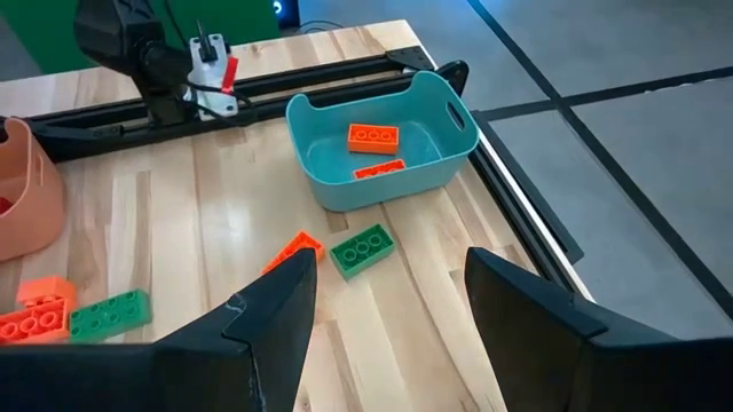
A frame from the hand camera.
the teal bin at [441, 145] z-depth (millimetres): 498
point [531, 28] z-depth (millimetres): 2200
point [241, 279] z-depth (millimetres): 399
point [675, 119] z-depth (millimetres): 1795
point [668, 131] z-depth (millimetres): 1749
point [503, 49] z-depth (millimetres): 2078
